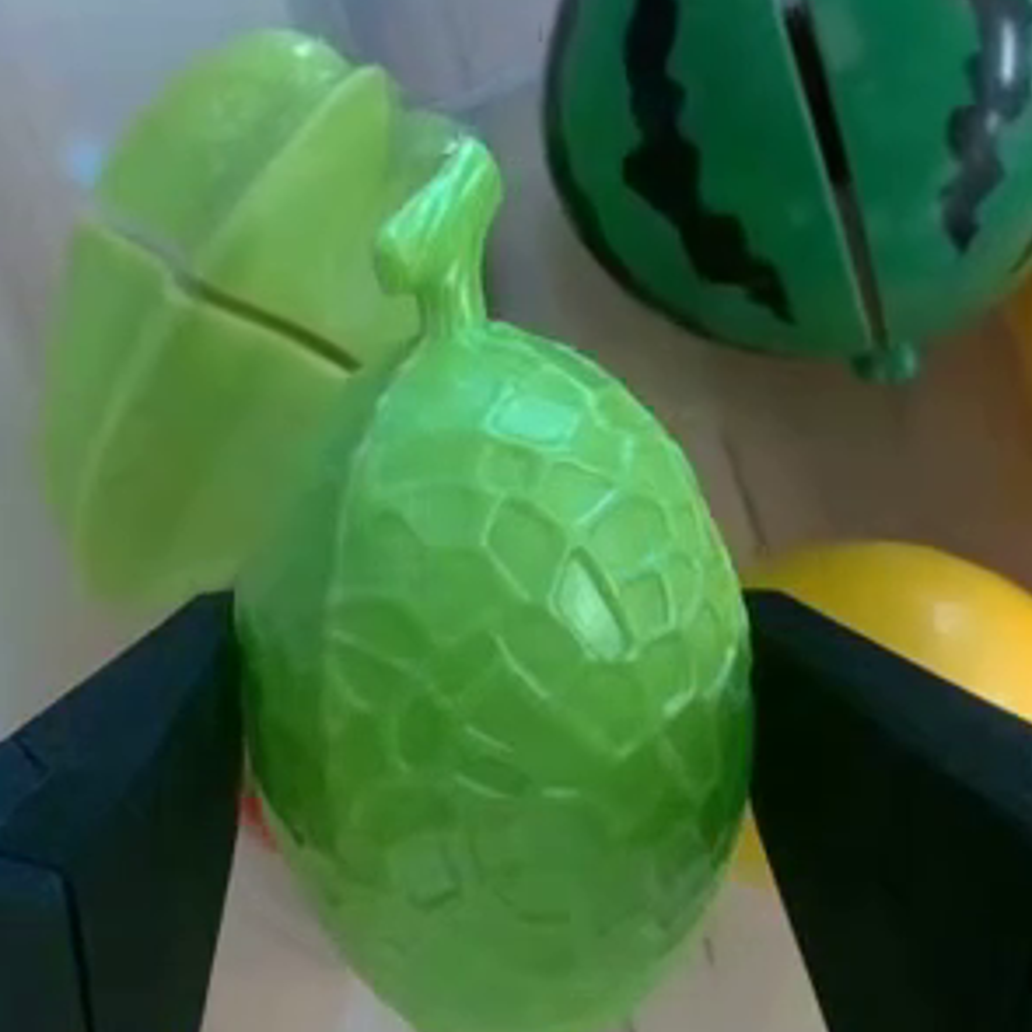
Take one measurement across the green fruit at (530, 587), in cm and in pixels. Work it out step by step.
Physical size ≈ 4.4 cm
Endpoints: (254, 769), (693, 481)
Size in pixels = √((693 − 254)² + (769 − 481)²) = 525 px
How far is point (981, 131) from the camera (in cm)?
11.6
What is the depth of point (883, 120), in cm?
11.6
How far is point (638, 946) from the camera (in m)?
0.090
